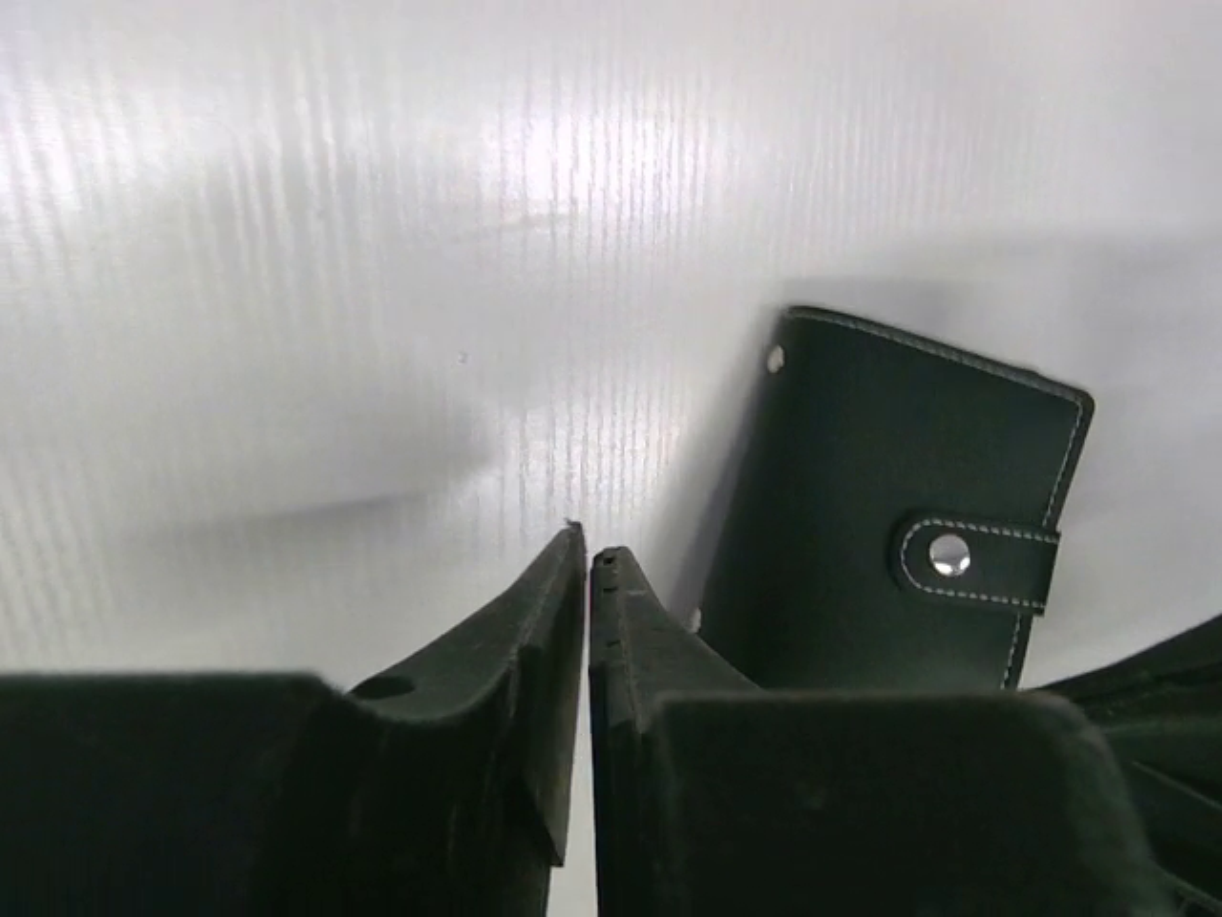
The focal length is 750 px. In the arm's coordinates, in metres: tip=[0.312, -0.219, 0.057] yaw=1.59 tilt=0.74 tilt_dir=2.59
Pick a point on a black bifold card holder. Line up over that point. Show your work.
Black bifold card holder: at (884, 558)
Where the gripper would land: (517, 505)
Error right in the picture ≈ 0.078 m
Error up in the picture ≈ -0.012 m
Picture right, in the arm's axes = (cos(yaw), sin(yaw)) = (cos(1.59), sin(1.59)) = (-0.019, 1.000)
Picture up, in the arm's axes = (-sin(yaw), cos(yaw)) = (-1.000, -0.019)
Move = error right × picture right + error up × picture up = 0.078 × (-0.019, 1.000) + (-0.012) × (-1.000, -0.019) = (0.011, 0.078) m
Goal = tip + move = (0.312, -0.219) + (0.011, 0.078) = (0.323, -0.141) m
Length of the move = √(0.011² + 0.078²) = 0.079 m
Lined up before moving (within 0.02 m)? 0.079 ≥ 0.02, so no
